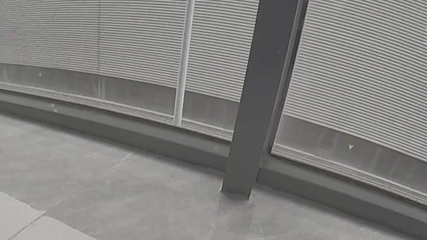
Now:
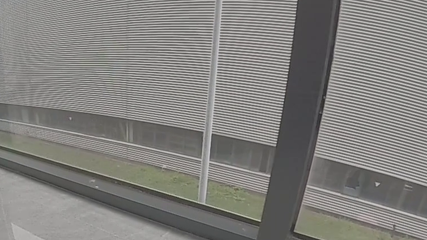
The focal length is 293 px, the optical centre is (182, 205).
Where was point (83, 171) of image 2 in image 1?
[43, 98]
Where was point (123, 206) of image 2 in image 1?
[83, 129]
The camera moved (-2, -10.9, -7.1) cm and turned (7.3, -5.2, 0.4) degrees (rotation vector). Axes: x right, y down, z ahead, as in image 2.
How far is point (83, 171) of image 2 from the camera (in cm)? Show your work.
Match in image 1: (43, 98)
Lens distortion: too large to triangulate
Depth by eye: about 100.9 cm
